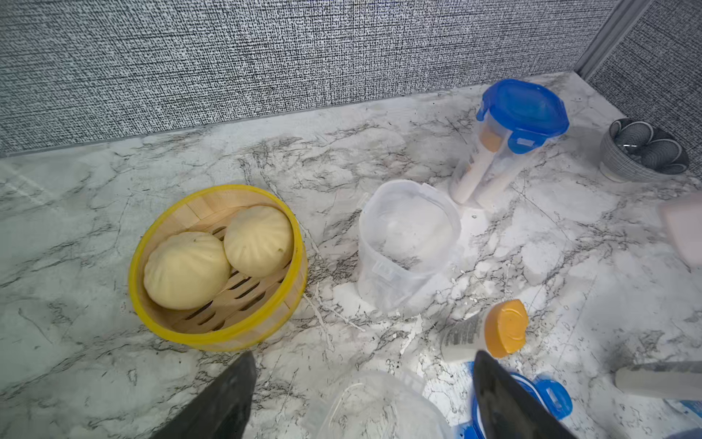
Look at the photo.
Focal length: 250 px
1. The blue lid at pixel (525, 107) — how far ahead of the fingertips along the approach axis?
about 219 millimeters
2. Must the jaws be moved left so they line up with the blue lid at pixel (525, 107)? Return a boolean.
false
3. For the blue lid at pixel (525, 107), give the up-or-down offset from the gripper's boresight in the wrist image.
up: 74 millimeters
